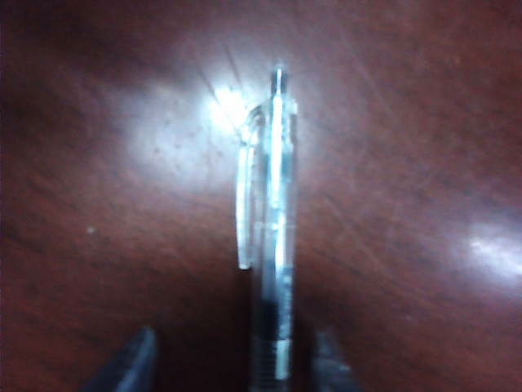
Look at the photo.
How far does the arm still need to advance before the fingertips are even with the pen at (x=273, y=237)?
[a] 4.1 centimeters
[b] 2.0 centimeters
b
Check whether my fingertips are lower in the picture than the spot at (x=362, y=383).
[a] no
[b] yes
a
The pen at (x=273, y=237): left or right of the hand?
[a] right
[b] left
a
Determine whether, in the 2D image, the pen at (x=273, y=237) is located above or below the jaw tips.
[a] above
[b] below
a
